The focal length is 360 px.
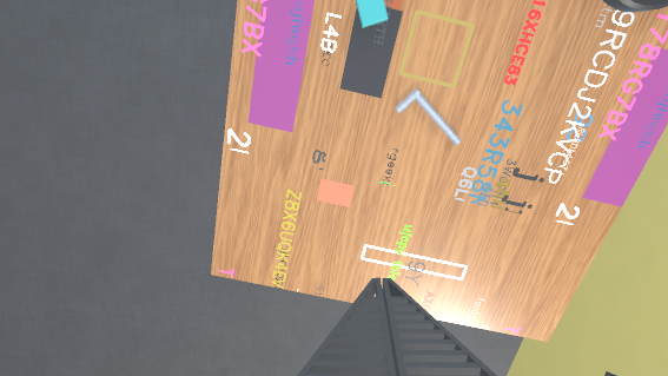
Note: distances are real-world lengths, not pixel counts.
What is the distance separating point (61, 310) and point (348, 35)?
46.6cm

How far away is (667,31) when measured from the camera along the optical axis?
299 mm

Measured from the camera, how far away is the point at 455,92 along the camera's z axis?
329 mm

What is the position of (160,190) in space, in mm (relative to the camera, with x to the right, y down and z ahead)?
(-182, 2, 384)

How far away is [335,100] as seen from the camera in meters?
0.339

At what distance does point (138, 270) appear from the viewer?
42.2cm

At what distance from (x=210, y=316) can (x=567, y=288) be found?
42.0cm

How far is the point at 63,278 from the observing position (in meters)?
0.432

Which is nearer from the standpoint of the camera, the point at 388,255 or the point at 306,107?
the point at 306,107

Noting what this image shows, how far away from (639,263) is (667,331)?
0.126 metres

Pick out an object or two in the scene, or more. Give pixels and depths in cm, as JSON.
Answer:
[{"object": "hex key", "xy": [430, 112], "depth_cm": 33.1}, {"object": "block", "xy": [371, 8], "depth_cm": 29.0}]

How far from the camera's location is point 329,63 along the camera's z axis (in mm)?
328

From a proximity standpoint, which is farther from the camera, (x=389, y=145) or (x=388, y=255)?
(x=388, y=255)

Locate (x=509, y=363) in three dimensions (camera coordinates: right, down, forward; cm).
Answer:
(22.1, 22.1, 43.8)

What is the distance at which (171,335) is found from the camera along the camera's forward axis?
45.3 centimetres

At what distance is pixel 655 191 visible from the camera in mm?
639

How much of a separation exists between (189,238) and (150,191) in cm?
6.4

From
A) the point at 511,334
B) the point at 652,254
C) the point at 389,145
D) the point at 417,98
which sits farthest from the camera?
the point at 652,254
